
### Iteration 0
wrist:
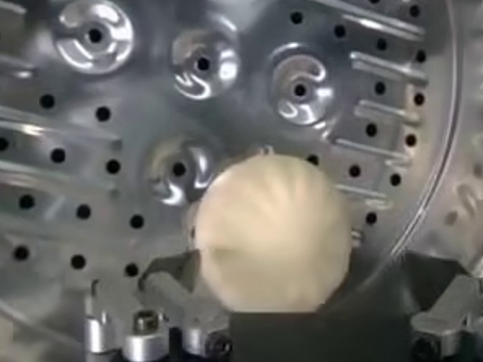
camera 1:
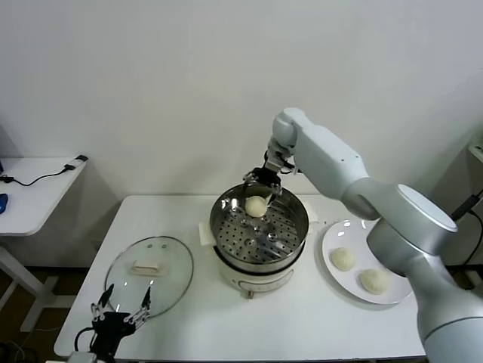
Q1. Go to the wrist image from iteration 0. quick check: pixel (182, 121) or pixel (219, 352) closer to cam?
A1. That's pixel (219, 352).

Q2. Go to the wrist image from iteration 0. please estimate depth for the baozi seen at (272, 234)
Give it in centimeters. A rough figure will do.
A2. Around 25 cm.


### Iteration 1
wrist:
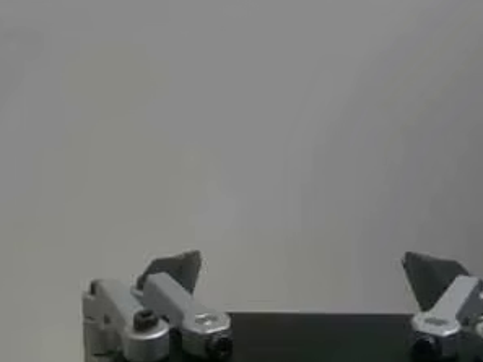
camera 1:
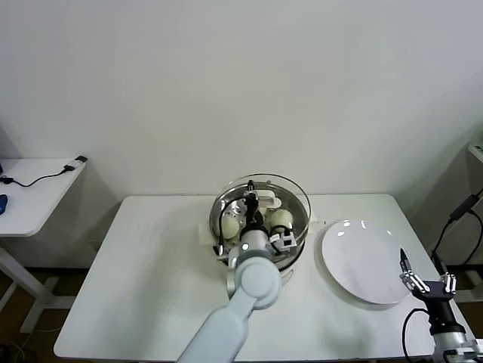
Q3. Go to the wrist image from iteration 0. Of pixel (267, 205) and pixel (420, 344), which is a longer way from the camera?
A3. Farther: pixel (267, 205)

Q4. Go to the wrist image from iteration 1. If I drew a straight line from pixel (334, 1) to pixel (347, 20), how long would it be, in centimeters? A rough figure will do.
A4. I get 3 cm.

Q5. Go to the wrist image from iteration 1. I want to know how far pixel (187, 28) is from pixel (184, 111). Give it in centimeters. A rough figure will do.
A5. Around 10 cm, point to point.

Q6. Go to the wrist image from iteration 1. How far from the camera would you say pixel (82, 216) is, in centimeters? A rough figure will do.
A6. Depth: 64 cm.

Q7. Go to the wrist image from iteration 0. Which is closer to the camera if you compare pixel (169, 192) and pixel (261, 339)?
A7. Pixel (261, 339) is nearer.

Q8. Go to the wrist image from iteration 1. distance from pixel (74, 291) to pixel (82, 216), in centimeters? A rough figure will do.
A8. That's roughly 9 cm.

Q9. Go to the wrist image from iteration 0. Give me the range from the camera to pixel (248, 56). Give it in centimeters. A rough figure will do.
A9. The camera is 26 cm from pixel (248, 56).

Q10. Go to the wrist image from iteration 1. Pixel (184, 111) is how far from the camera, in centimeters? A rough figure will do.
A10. It's roughly 63 cm from the lens.

